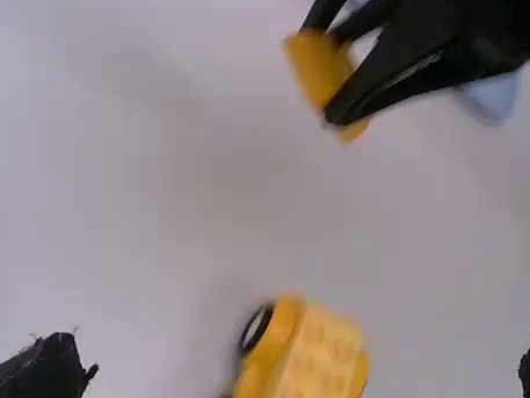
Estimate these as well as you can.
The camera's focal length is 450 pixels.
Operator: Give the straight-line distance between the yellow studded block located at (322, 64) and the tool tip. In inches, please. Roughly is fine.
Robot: approx. 5in
